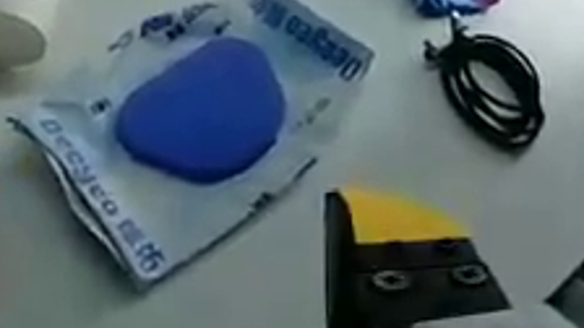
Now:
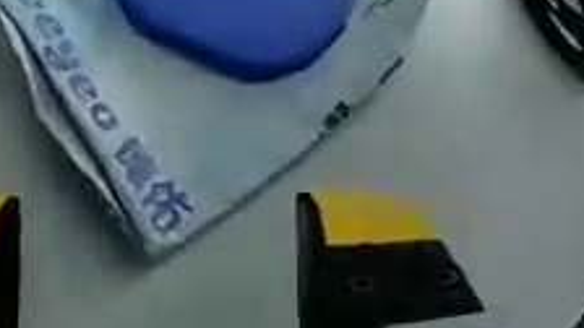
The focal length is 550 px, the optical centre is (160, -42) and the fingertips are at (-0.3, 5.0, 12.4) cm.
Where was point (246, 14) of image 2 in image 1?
[203, 139]
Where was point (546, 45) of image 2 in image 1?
[469, 130]
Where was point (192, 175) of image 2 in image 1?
[165, 239]
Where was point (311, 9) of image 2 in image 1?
[250, 130]
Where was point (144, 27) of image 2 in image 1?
[135, 153]
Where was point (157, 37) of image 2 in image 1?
[144, 159]
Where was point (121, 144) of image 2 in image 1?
[120, 222]
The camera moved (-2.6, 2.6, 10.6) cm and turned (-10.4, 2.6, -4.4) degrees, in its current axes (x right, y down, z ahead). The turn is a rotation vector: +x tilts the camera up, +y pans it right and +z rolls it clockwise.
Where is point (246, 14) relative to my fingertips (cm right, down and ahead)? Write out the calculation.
In image 1: (203, 139)
Lens distortion: small
Without the rotation = (203, 139) rotated by (10.4, -2.6, 4.4) degrees = (167, 35)
Disparity in x = 167 - 246 = -79 px
Pixels from centre = 167 - 160 = 7 px
Depth = (focal length × move right - pixels from centre × move ahead) / disparity = (550 × (-2.6) - 7 × 10.6) / (-79) = (-1430 - 74.2) / (-79) = -1504.2 / (-79) = 19.0 cm
Right of the camera = (x - centre x) × depth / focal length = (246 - 160) × 19.0 / 550 = 3.0 cm
Down from the camera = (y - centre y) × depth / focal length = (14 - (-42)) × 19.0 / 550 = 1.9 cm
Offset = (right, down, depth) - fingertips = (3.0, 1.9, 19.0) - (-0.3, 5.0, 12.4) = (3.3, -3.1, 6.6) cm
Between the fingers? no
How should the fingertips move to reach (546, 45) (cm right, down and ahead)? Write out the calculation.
In image 1: (469, 130)
Lens distortion: too large to triangulate
Estimated depth ≈ 25.9 cm
Right of the camera ≈ 22.3 cm
Down from the camera ≈ 5.0 cm
Offset = (right, down, depth) - fingertips = (22.3, 5.0, 25.9) - (-0.3, 5.0, 12.4) = (22.6, 0.0, 13.5) cm
Between the fingers? no
